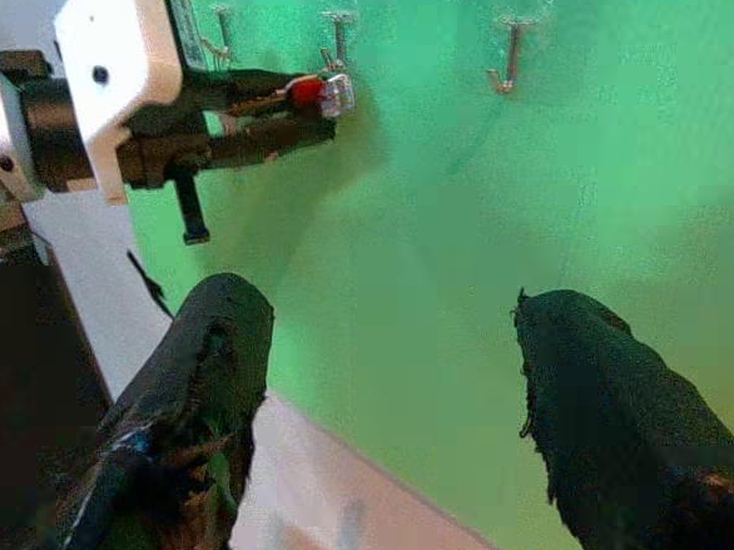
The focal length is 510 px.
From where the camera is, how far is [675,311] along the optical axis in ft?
0.64

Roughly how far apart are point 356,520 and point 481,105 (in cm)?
36.6

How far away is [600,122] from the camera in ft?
0.60

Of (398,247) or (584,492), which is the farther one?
(398,247)

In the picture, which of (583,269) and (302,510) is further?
(302,510)

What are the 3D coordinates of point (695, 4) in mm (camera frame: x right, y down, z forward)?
(102, -84, 154)

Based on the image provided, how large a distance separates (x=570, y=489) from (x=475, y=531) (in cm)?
29.4

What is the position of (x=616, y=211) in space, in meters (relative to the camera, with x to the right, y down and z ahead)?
(0.095, -0.024, 0.193)

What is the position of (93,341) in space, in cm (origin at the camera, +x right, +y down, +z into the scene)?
(-43.3, 10.5, 78.1)

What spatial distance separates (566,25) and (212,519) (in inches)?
7.42

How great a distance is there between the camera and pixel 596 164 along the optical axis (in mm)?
191

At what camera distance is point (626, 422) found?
67 millimetres

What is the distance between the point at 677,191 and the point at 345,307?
0.20 m

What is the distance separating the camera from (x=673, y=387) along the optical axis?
0.229ft

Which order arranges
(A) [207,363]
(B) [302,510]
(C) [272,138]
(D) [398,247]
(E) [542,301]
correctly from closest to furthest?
1. (A) [207,363]
2. (E) [542,301]
3. (C) [272,138]
4. (D) [398,247]
5. (B) [302,510]

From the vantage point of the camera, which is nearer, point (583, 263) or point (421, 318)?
point (583, 263)

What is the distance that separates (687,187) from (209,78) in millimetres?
177

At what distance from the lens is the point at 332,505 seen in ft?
1.48

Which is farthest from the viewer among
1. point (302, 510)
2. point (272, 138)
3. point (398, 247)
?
point (302, 510)

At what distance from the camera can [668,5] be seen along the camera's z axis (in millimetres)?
158

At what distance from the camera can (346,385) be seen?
360 mm

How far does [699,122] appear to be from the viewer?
16.6 cm
